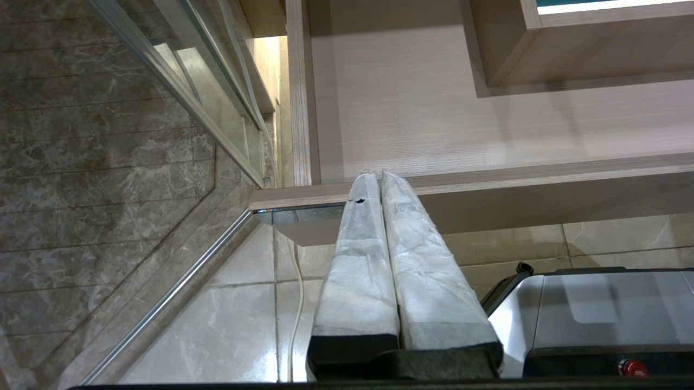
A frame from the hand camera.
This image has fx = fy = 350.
Taking the surface at 576,77 as the closer one, how much farther is the surface at 241,138?
4.1 in
Is the surface at 216,77 less than 31 in from the camera?
yes
What's the camera's distance to the surface at 226,23?
18.8 in
how far apart the surface at 365,36 and the surface at 97,216
23.6 in
How far is the surface at 97,216 from me, looking through this camera?
26.7 in
i need the depth for the surface at 365,36
20.2 in
